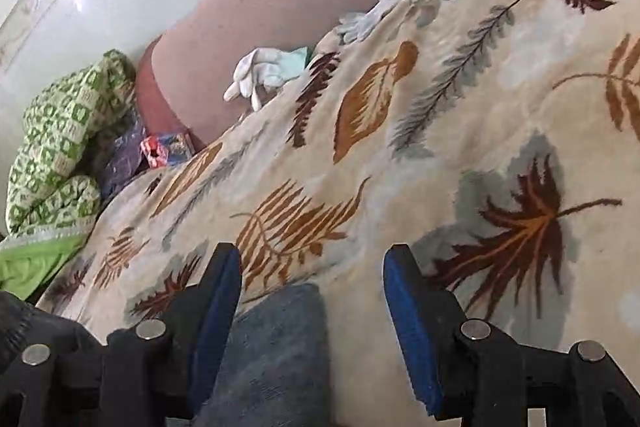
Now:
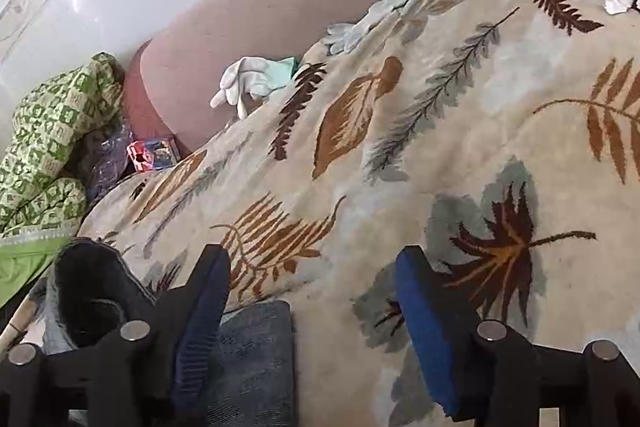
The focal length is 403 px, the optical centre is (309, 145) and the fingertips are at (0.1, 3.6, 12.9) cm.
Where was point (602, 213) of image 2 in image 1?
[627, 180]
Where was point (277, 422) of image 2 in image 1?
[310, 406]
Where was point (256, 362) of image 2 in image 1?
[286, 347]
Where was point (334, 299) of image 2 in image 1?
[365, 278]
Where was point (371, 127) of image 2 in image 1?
[392, 109]
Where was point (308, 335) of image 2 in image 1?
[340, 316]
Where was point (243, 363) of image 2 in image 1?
[271, 349]
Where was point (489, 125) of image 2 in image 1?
[510, 101]
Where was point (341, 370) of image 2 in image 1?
[377, 349]
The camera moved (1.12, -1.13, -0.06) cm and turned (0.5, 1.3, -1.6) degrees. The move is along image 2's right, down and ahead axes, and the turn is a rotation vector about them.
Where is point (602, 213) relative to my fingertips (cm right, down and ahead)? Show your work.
Match in image 1: (627, 180)
Lens distortion: too large to triangulate
Depth by eye ≈ 17.4 cm
Right of the camera ≈ 15.9 cm
Down from the camera ≈ 3.7 cm
Offset = (right, down, depth) − fingertips = (15.9, 3.7, 17.4) − (0.1, 3.6, 12.9) = (15.8, 0.1, 4.5) cm
Between the fingers? no
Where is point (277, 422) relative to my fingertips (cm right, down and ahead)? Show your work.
Match in image 1: (310, 406)
Lens distortion: too large to triangulate
Depth by eye ≈ 18.5 cm
Right of the camera ≈ -1.8 cm
Down from the camera ≈ 15.3 cm
Offset = (right, down, depth) − fingertips = (-1.8, 15.3, 18.5) − (0.1, 3.6, 12.9) = (-1.9, 11.7, 5.6) cm
Between the fingers? no
